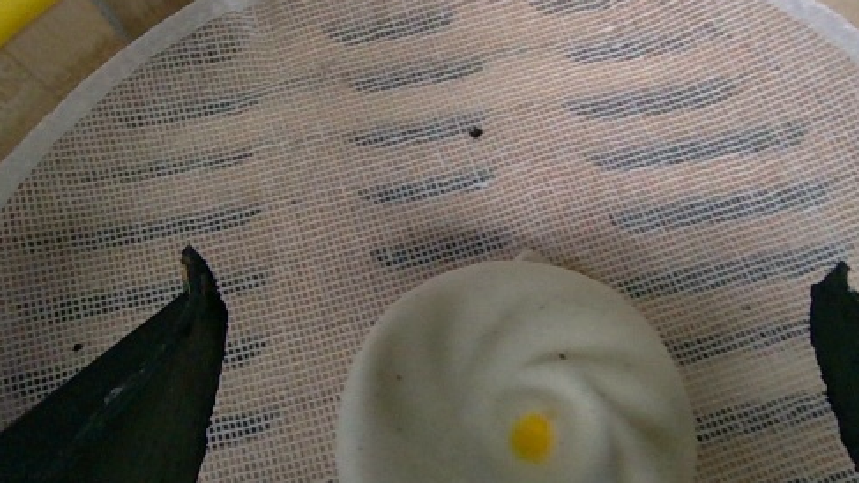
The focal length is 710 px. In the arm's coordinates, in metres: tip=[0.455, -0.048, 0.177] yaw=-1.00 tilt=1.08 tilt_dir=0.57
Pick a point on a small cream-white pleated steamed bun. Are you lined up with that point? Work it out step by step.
Small cream-white pleated steamed bun: pixel (517, 418)
Where the gripper would land if lowered vertically: (506, 315)
Gap right in the picture: about 0.001 m
Gap up in the picture: about -0.016 m
Picture right, in the arm's axes = (cos(yaw), sin(yaw)) = (cos(-1.00), sin(-1.00)) = (0.540, -0.841)
Picture up, in the arm's axes = (-sin(yaw), cos(yaw)) = (0.841, 0.540)
Move = gap right * picture right + gap up * picture up = 0.001 * (0.540, -0.841) + (-0.016) * (0.841, 0.540) = (-0.013, -0.009) m
Target = tip + move = (0.455, -0.048) + (-0.013, -0.009) = (0.442, -0.057) m
Distance to move = sqrt((-0.013)^2 + (-0.009)^2) = 0.016 m
Lined up (within 0.02 m)? 0.016 < 0.02, so yes
